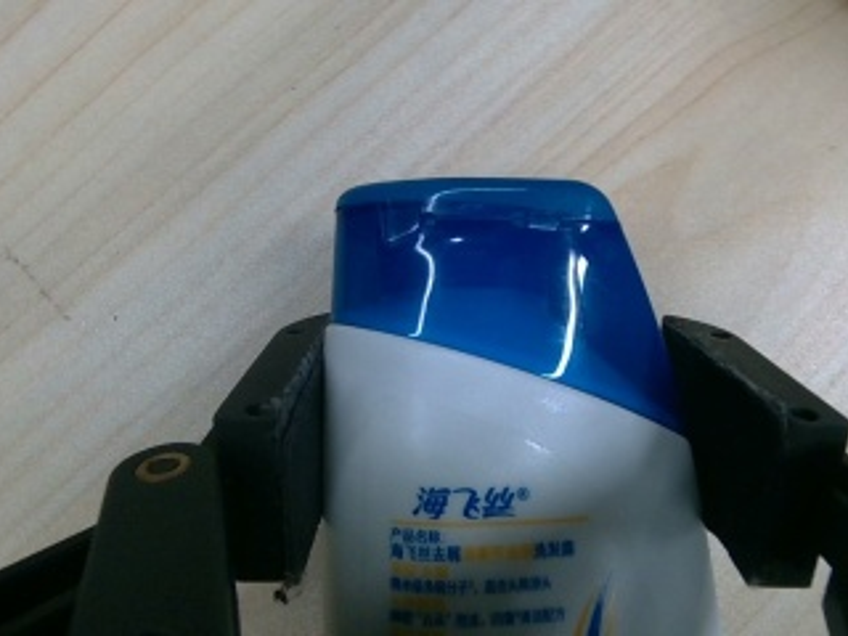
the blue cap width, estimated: 0.022 metres.
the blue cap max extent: 0.040 metres.
